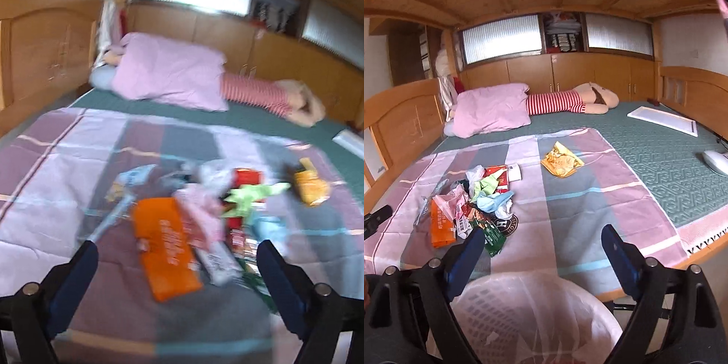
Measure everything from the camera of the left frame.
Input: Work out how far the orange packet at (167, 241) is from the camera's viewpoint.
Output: The camera is 29.1 cm from the orange packet at (167, 241).
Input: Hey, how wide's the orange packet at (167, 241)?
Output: It's about 7.0 cm across.
